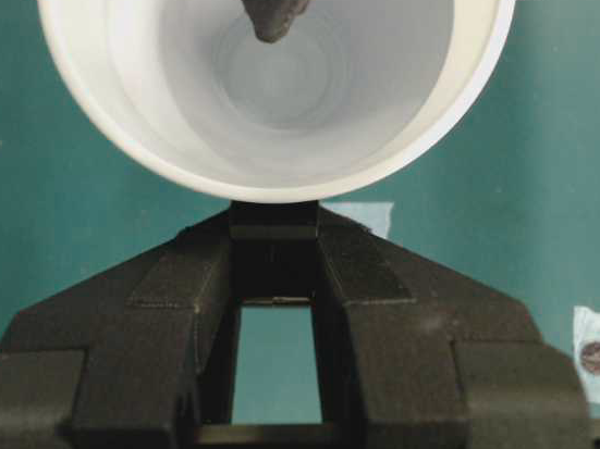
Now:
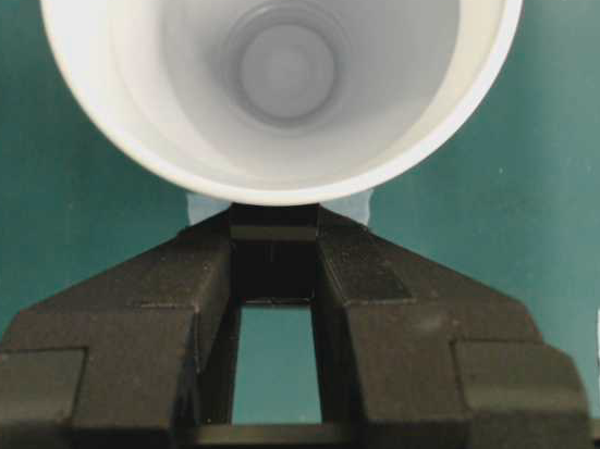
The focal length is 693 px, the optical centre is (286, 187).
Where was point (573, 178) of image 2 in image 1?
[556, 197]
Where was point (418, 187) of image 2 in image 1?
[427, 202]
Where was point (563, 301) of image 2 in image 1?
[545, 298]
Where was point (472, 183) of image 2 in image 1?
[471, 199]
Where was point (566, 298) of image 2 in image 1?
[548, 296]
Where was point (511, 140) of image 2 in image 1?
[505, 164]
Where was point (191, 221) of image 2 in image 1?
hidden
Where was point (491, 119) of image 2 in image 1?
[489, 145]
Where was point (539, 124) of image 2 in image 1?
[529, 151]
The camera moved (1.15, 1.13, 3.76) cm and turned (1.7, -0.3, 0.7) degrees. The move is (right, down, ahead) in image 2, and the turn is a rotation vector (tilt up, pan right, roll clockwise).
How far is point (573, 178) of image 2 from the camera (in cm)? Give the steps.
Match in image 1: (556, 197)
Lens distortion: small
Without the rotation = (556, 197) rotated by (-1.7, 0.3, -0.7) degrees = (561, 214)
Disparity in y = 214 − 178 = 36 px
Pixels from centre = 214 − 187 = 27 px
Depth = (focal length × move down − pixels from centre × move ahead) / disparity = (693 × 1.13 − 27 × 3.76) / 36 = (783.09 − 101.52) / 36 = 681.57 / 36 = 18.9 cm
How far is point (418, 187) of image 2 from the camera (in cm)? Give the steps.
Match in image 1: (427, 202)
Lens distortion: small
Without the rotation = (427, 202) rotated by (-1.7, 0.3, -0.7) degrees = (431, 221)
Disparity in y = 221 − 187 = 34 px
Pixels from centre = 221 − 187 = 34 px
Depth = (focal length × move down − pixels from centre × move ahead) / disparity = (693 × 1.13 − 34 × 3.76) / 34 = (783.09 − 127.84) / 34 = 655.25 / 34 = 19.3 cm
